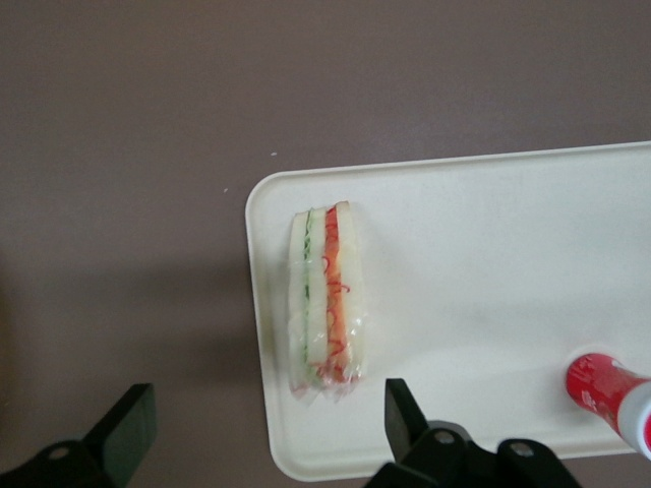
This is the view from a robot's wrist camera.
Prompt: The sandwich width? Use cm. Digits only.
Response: 5.1

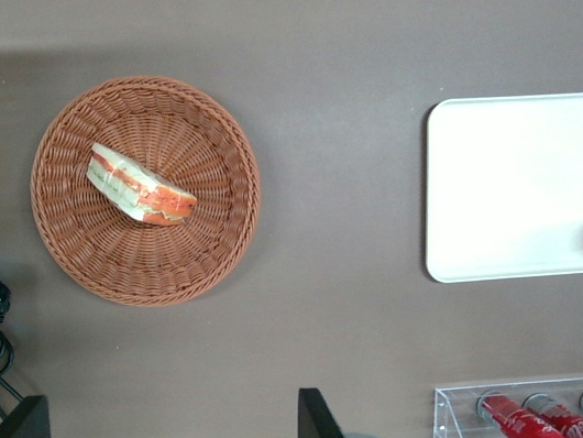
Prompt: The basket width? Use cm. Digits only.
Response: 29.2

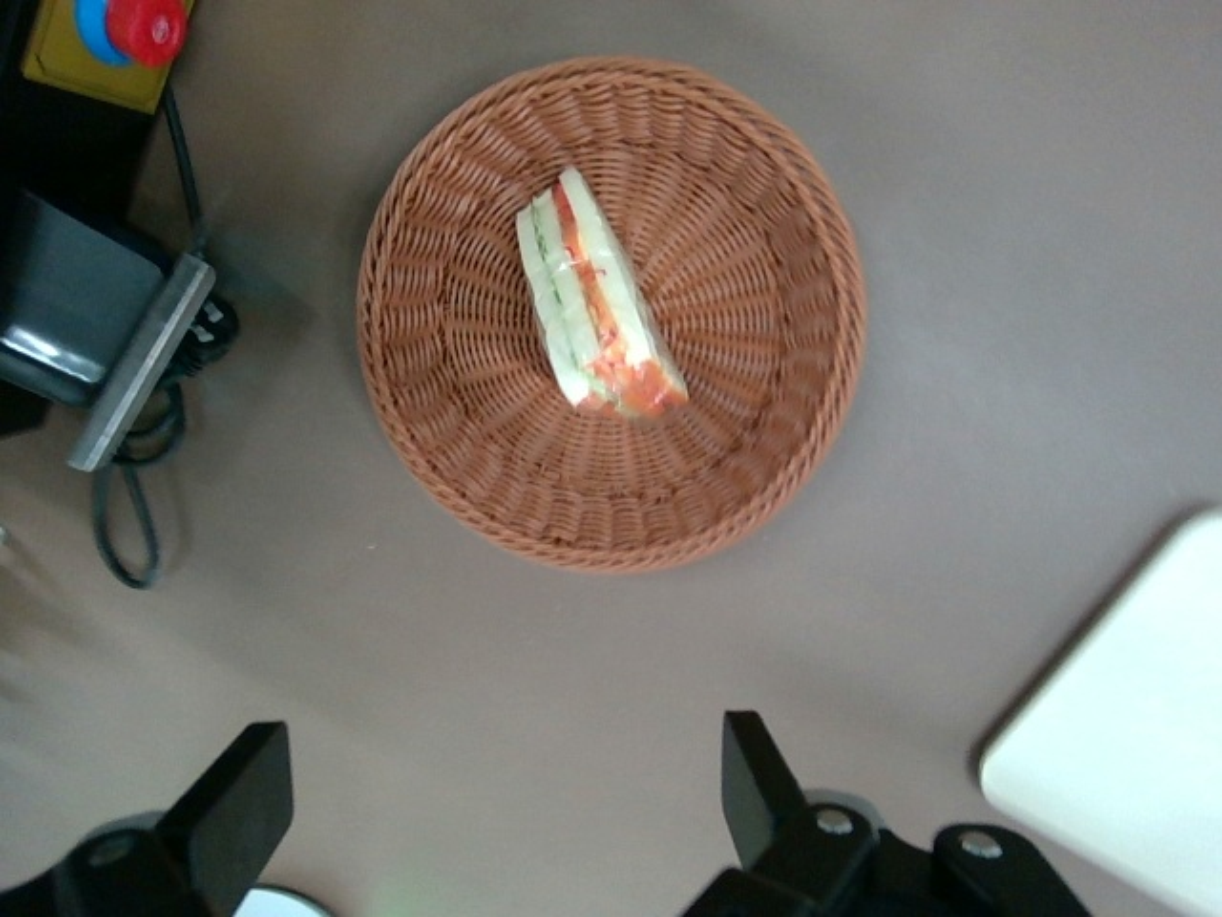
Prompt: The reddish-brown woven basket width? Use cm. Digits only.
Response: 29.2

